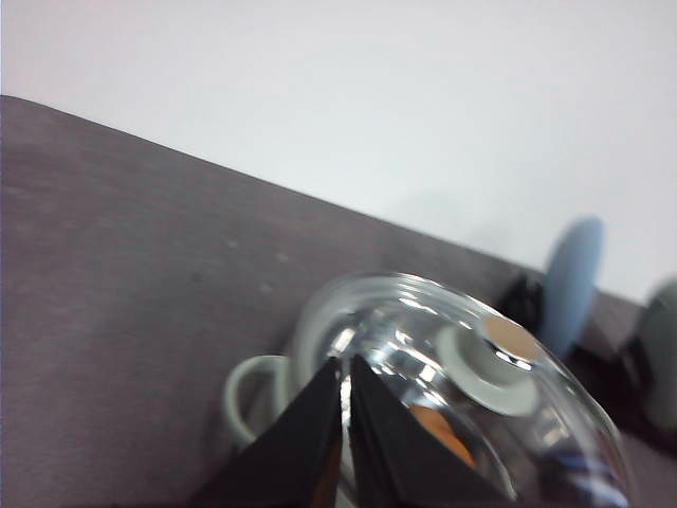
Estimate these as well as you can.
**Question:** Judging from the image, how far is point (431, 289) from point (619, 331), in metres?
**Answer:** 0.614 metres

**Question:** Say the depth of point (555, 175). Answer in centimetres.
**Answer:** I'd estimate 80.7 centimetres.

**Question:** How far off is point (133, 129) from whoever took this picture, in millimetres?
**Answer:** It's roughly 725 millimetres from the lens.

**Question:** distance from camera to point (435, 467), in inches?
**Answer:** About 3.0 inches.

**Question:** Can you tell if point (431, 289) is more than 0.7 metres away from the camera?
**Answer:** No.

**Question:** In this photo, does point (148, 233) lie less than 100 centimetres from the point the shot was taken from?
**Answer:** Yes.

